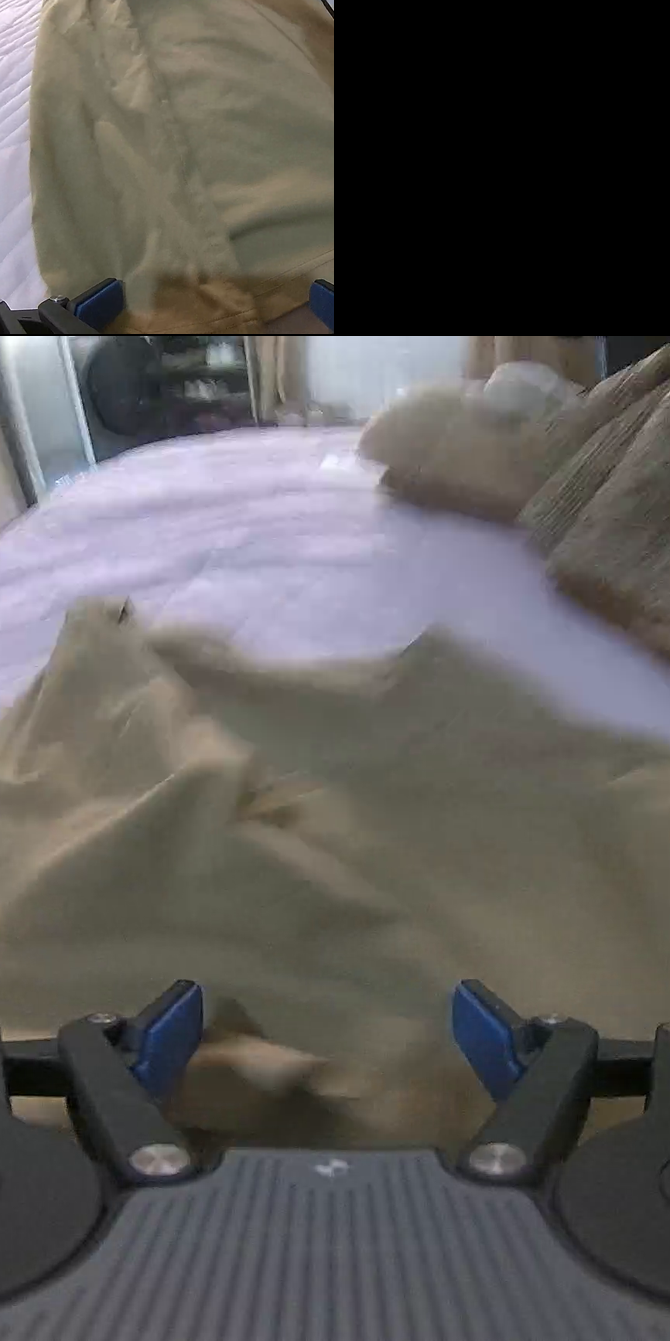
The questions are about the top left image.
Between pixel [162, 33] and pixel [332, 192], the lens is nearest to pixel [332, 192].
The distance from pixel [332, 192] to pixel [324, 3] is 12 inches.
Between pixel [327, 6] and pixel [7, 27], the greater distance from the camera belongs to pixel [327, 6].
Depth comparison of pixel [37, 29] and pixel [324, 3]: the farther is pixel [324, 3].
